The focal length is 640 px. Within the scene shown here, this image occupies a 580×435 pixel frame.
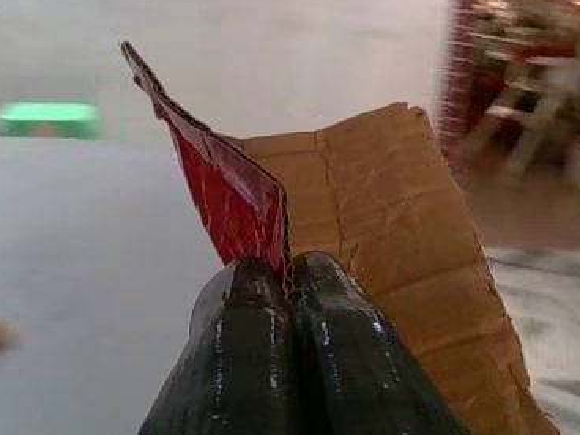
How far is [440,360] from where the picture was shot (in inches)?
5.20

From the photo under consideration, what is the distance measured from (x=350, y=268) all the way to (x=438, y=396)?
0.079 meters

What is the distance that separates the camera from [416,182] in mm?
153

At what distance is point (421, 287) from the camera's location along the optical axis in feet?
0.463

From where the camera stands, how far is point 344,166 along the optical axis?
159 millimetres

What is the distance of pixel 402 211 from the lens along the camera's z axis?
0.494 feet

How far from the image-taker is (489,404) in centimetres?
12.1

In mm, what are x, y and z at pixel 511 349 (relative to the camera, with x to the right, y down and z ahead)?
(43, 26, 131)

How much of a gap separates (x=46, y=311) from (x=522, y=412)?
1.086 feet

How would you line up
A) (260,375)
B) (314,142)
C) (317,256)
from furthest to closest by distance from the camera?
(314,142), (317,256), (260,375)

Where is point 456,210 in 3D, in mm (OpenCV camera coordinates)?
(37, -2, 151)

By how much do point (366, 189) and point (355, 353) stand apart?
0.089m

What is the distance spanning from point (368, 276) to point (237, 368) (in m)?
0.084

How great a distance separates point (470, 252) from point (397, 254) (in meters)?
0.016

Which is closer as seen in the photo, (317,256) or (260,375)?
(260,375)

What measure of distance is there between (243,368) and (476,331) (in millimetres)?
78

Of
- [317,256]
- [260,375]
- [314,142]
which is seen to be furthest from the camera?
[314,142]

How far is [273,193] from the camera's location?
0.126 meters

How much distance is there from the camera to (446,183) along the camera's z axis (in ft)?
0.507

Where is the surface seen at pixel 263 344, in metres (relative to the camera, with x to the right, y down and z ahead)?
(-0.003, 0.014, 0.069)

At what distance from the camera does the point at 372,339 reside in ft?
0.235

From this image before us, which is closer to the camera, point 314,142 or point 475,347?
point 475,347
